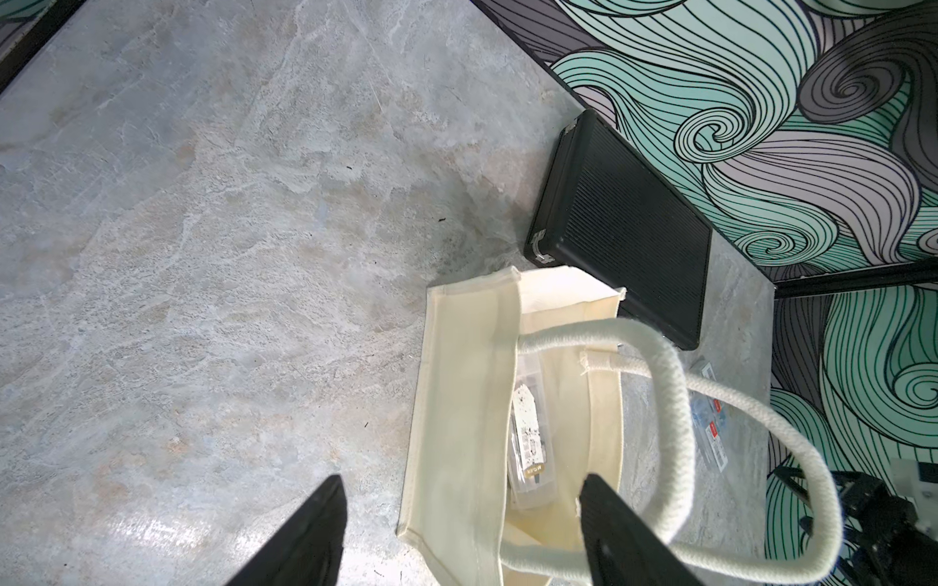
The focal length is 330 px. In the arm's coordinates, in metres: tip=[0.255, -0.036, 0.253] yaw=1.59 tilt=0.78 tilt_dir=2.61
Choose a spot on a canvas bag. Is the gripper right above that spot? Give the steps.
Canvas bag: pixel (503, 314)
Spot straight below the gripper: (344, 397)
Gap right in the image ≈ 0.089 m
Gap up in the image ≈ 0.064 m
Image right, in the arm's axes = (cos(yaw), sin(yaw)) = (cos(1.59), sin(1.59)) = (-0.019, 1.000)
Image up, in the arm's axes = (-sin(yaw), cos(yaw)) = (-1.000, -0.019)
Move = gap right × image right + gap up × image up = 0.089 × (-0.019, 1.000) + 0.064 × (-1.000, -0.019) = (-0.066, 0.088) m
Goal = tip + move = (0.255, -0.036) + (-0.066, 0.088) = (0.189, 0.052) m
Distance to move = √((-0.066)² + 0.088²) = 0.110 m
Lined up (within 0.02 m)? 0.110 ≥ 0.02, so no
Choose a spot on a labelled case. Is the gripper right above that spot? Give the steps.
Labelled case: pixel (613, 224)
Spot straight below the gripper: (344, 397)
Gap right in the image ≈ 0.323 m
Gap up in the image ≈ 0.198 m
Image right, in the arm's axes = (cos(yaw), sin(yaw)) = (cos(1.59), sin(1.59)) = (-0.019, 1.000)
Image up, in the arm's axes = (-sin(yaw), cos(yaw)) = (-1.000, -0.019)
Move = gap right × image right + gap up × image up = 0.323 × (-0.019, 1.000) + 0.198 × (-1.000, -0.019) = (-0.204, 0.319) m
Goal = tip + move = (0.255, -0.036) + (-0.204, 0.319) = (0.051, 0.283) m
Distance to move = √((-0.204)² + 0.319²) = 0.379 m
Lined up (within 0.02 m)? 0.379 ≥ 0.02, so no
